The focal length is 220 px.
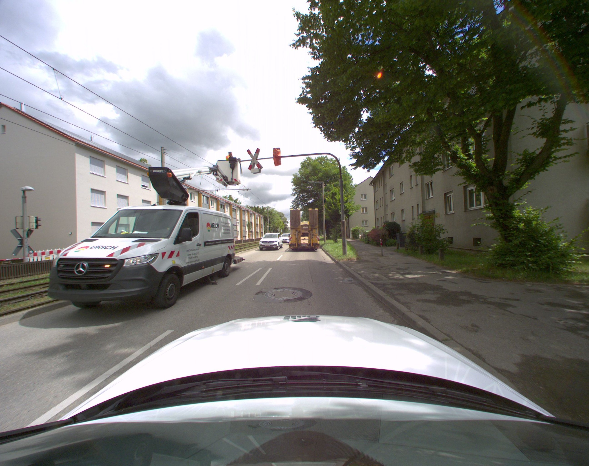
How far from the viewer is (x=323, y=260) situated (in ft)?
39.3

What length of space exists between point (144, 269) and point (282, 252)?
44.1 ft

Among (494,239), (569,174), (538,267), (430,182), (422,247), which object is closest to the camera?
(538,267)

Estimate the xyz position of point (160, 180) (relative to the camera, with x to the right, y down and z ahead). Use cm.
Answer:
(-348, -127, 557)

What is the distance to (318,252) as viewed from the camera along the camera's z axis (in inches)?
665

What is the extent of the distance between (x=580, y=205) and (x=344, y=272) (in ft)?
28.9

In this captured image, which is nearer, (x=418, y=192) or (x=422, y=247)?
(x=422, y=247)

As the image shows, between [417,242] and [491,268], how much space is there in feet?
16.4

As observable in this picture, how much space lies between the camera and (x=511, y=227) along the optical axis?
253 inches

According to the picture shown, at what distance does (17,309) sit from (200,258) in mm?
4224

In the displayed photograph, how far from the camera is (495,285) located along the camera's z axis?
512 cm

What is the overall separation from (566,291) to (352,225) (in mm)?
40298

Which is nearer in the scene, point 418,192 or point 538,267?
point 538,267

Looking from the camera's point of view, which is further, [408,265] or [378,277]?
[408,265]

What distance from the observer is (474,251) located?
1089 cm

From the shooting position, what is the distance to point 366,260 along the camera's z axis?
1044cm

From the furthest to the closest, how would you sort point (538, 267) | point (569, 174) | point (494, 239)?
point (569, 174) > point (494, 239) > point (538, 267)

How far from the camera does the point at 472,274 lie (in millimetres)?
6398

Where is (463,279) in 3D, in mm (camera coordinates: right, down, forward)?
(4408, 1255, 5905)

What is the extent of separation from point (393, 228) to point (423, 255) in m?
11.0

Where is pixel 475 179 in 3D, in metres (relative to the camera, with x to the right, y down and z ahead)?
(5.60, -1.62, 6.96)

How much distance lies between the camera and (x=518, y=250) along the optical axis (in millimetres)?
6175

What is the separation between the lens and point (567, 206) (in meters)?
8.02
